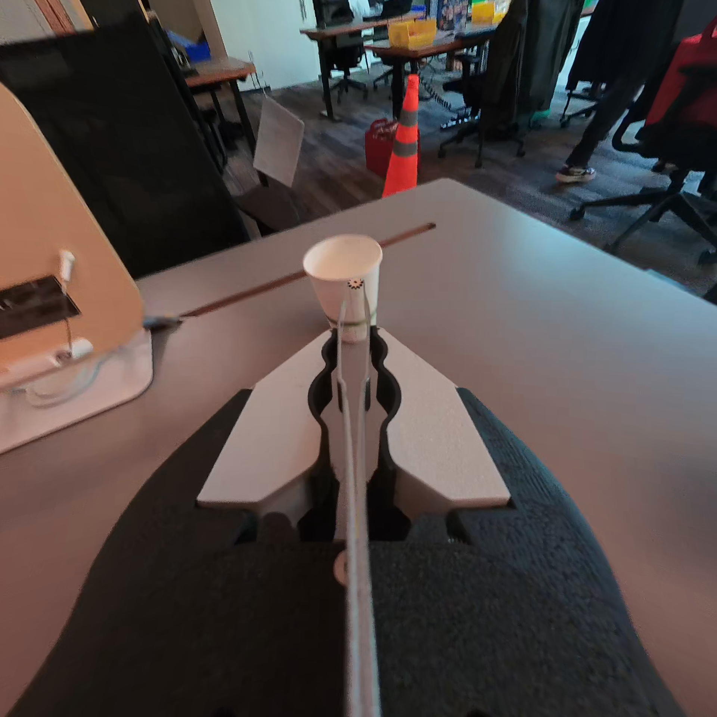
**Question:** Is the camera more than 0.7 metres away from the spot at (649,363)?
**Answer:** no

**Question:** Is the camera more than 1 metre away from the spot at (658,14)?
**Answer:** yes

**Question:** Is the camera more than 3 metres away from the spot at (678,57)?
**Answer:** no

**Question:** Is the camera more than 0.6 metres away from the spot at (18,402)?
**Answer:** no

